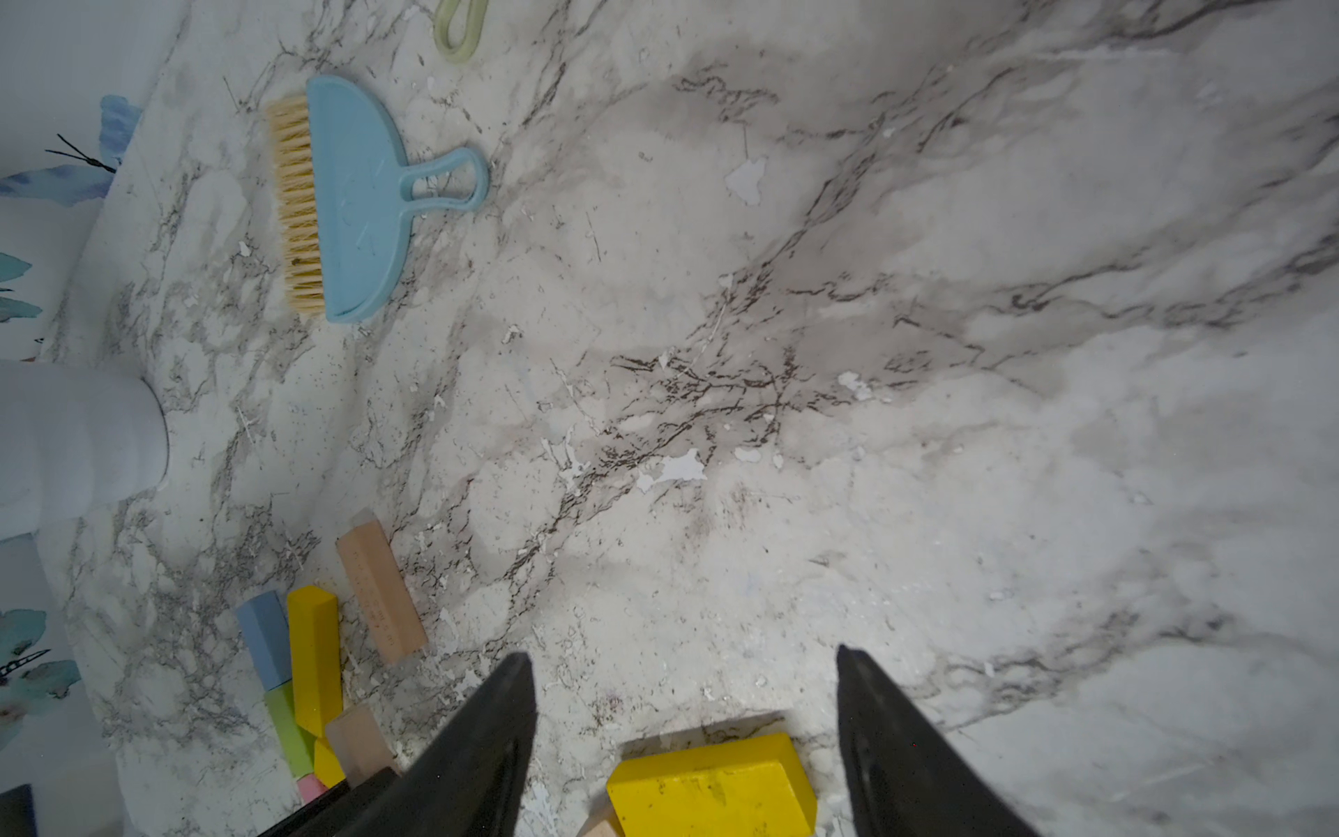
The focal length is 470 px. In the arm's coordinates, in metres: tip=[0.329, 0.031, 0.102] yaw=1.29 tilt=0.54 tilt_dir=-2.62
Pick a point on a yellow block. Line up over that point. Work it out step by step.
Yellow block: at (714, 786)
Going straight down, the gripper lands at: (775, 530)
Error right in the picture ≈ -0.020 m
Error up in the picture ≈ -0.100 m
Picture right, in the arm's axes = (cos(yaw), sin(yaw)) = (cos(1.29), sin(1.29)) = (0.277, 0.961)
Picture up, in the arm's axes = (-sin(yaw), cos(yaw)) = (-0.961, 0.277)
Move = error right * picture right + error up * picture up = -0.020 * (0.277, 0.961) + (-0.100) * (-0.961, 0.277) = (0.091, -0.047) m
New position = tip + move = (0.329, 0.031) + (0.091, -0.047) = (0.420, -0.016) m
Length of the move = sqrt(0.091^2 + (-0.047)^2) = 0.102 m
Lined up to begin with (within 0.02 m)? 0.102 >= 0.02, so no
